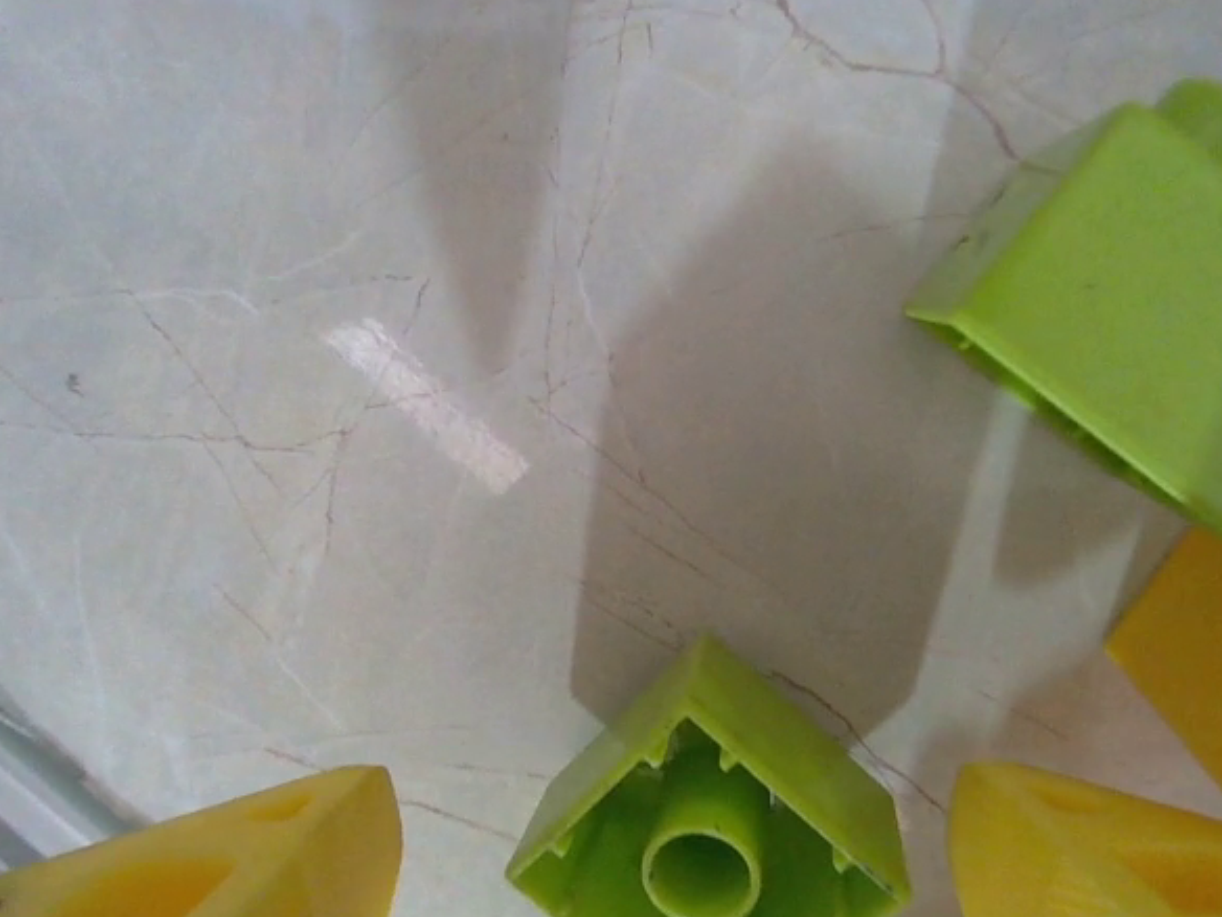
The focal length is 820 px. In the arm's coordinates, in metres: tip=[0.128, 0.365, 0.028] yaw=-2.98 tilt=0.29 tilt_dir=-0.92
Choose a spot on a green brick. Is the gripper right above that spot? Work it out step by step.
Green brick: at (706, 880)
Spot straight below the gripper: (670, 807)
Error right in the image ≈ 0.004 m
Error up in the image ≈ -0.007 m
Image right, in the arm's axes = (cos(yaw), sin(yaw)) = (cos(-2.98), sin(-2.98)) = (-0.987, -0.161)
Image up, in the arm's axes = (-sin(yaw), cos(yaw)) = (0.161, -0.987)
Move = error right × image right + error up × image up = 0.004 × (-0.987, -0.161) + (-0.007) × (0.161, -0.987) = (-0.005, 0.006) m
New position = tip + move = (0.128, 0.365) + (-0.005, 0.006) = (0.123, 0.371) m
Length of the move = √((-0.005)² + 0.006²) = 0.008 m
Lined up (within 0.02 m)? 0.008 < 0.02, so yes
